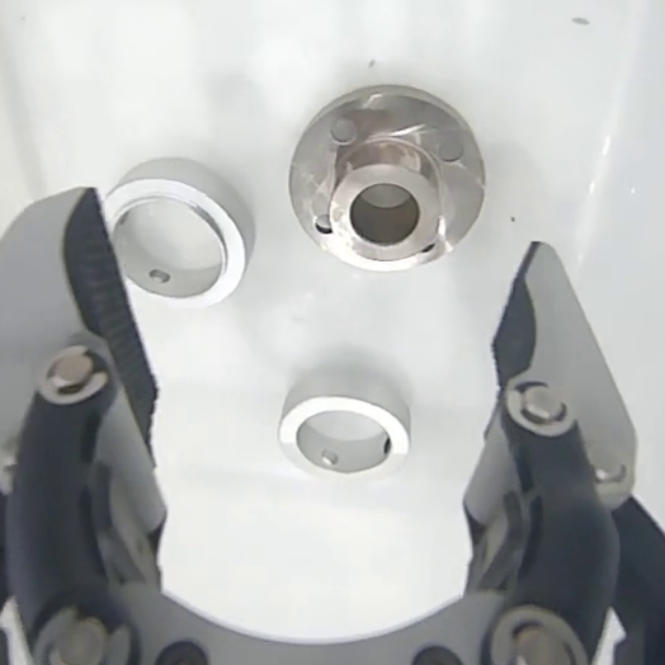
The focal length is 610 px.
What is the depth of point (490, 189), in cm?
17.7
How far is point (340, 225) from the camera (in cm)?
16.4
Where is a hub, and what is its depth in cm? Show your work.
Position in the image: (388, 193)
Endpoints: (292, 178), (484, 178)
Apparent size = 484 - 292 = 192 px
Physical size ≈ 5.1 cm
Depth = focal length * physical size / apparent size = 610 * 5.1 / 192 = 16.2 cm
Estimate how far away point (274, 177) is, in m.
0.184
